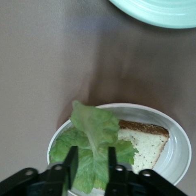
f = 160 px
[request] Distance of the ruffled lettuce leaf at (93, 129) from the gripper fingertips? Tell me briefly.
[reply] roughly 28 millimeters
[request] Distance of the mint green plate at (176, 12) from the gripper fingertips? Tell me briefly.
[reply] roughly 158 millimeters
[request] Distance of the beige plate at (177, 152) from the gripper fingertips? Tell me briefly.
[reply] roughly 129 millimeters
